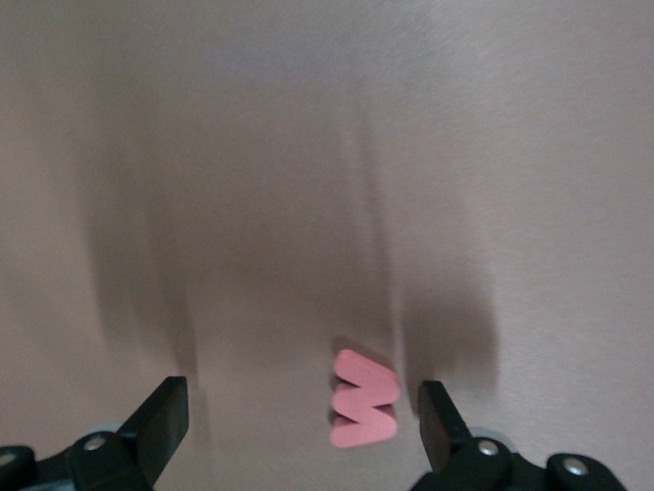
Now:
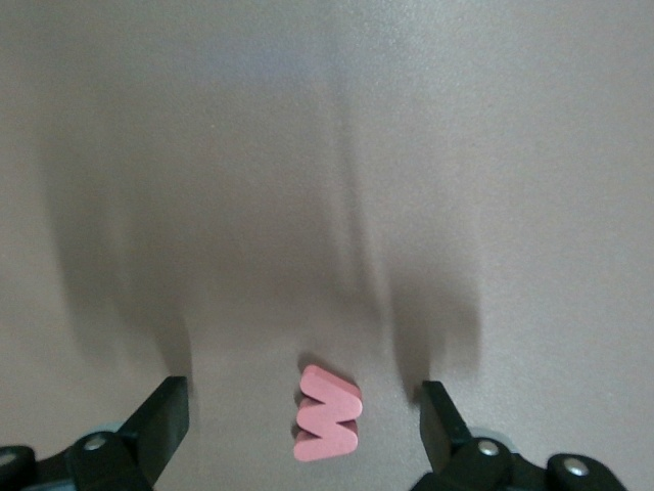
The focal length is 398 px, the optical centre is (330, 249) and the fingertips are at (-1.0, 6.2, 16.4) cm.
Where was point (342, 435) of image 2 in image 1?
[380, 420]
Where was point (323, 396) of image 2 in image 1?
[358, 379]
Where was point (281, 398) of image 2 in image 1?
[316, 383]
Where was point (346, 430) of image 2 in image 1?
[384, 414]
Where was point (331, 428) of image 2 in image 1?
[368, 412]
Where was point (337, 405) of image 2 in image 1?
[372, 388]
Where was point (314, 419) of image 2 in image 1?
[350, 404]
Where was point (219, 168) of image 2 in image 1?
[244, 163]
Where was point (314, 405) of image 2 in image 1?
[349, 389]
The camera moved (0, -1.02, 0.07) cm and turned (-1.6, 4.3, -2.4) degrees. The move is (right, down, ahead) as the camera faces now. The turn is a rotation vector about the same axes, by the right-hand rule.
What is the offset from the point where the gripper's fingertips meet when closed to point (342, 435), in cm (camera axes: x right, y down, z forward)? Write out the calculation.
Same point in image 1: (380, 420)
Lens distortion: small
With the camera's turn undone = (380, 420) rotated by (1.6, -4.3, 2.4) degrees = (343, 407)
Parallax in y = 407 - 435 = -28 px
Pixels from centre = 407 - 249 = 158 px
Depth = (focal length * move down - pixels from centre * move ahead) / parallax = (398 * (-1.02) - 158 * 0.07) / (-28) = (-405.96 - 11.06) / (-28) = -417.02 / (-28) = 14.9 cm
Right of the camera = (x - centre x) * depth / focal length = (342 - 330) * 14.9 / 398 = 0.4 cm
Down from the camera = (y - centre y) * depth / focal length = (435 - 249) * 14.9 / 398 = 7.0 cm
Offset = (right, down, depth) - fingertips = (0.4, 7.0, 14.9) - (-1.0, 6.2, 16.4) = (1.4, 0.8, -1.5) cm
Is that point where the fingertips would close? yes
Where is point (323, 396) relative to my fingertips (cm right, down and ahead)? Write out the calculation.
Same point in image 1: (358, 379)
Lens distortion: small
With the camera's turn undone = (358, 379) rotated by (1.6, -4.3, 2.4) degrees = (323, 367)
Parallax in y = 367 - 396 = -29 px
Pixels from centre = 367 - 249 = 118 px
Depth = (focal length * move down - pixels from centre * move ahead) / parallax = (398 * (-1.02) - 118 * 0.07) / (-29) = (-405.96 - 8.26) / (-29) = -414.22 / (-29) = 14.3 cm
Right of the camera = (x - centre x) * depth / focal length = (323 - 330) * 14.3 / 398 = -0.3 cm
Down from the camera = (y - centre y) * depth / focal length = (396 - 249) * 14.3 / 398 = 5.3 cm
Offset = (right, down, depth) - fingertips = (-0.3, 5.3, 14.3) - (-1.0, 6.2, 16.4) = (0.7, -0.9, -2.1) cm
Is that point where the fingertips would close? maybe
